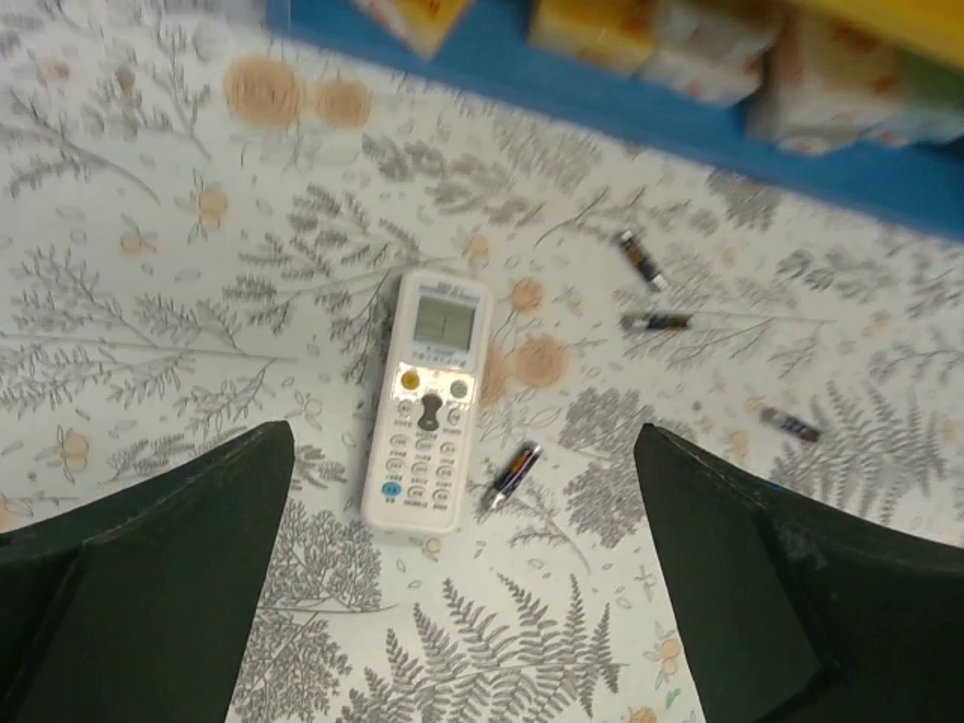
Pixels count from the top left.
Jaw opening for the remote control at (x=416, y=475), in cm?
5 cm
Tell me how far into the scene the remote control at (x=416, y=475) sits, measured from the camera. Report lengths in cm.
29 cm
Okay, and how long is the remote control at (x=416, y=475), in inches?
5 in
